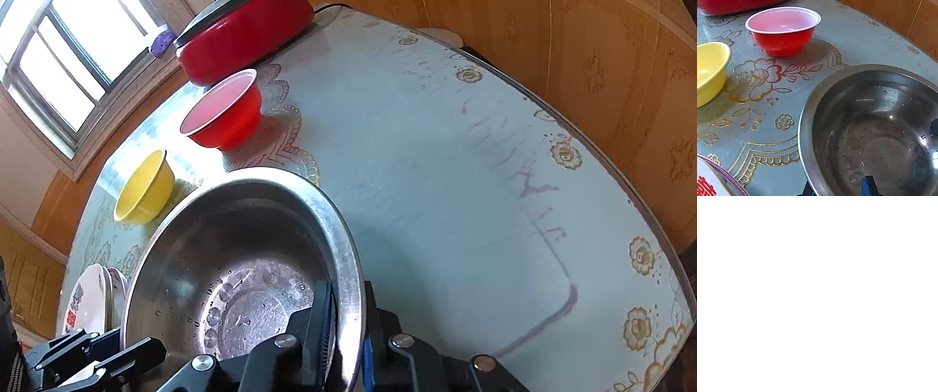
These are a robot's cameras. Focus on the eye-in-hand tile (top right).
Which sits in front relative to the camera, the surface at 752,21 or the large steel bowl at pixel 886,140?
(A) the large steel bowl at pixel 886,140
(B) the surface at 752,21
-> A
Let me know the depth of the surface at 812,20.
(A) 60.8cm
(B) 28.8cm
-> B
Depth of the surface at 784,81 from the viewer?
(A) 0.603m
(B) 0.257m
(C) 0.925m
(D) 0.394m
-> B
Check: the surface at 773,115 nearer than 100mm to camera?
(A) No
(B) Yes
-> A
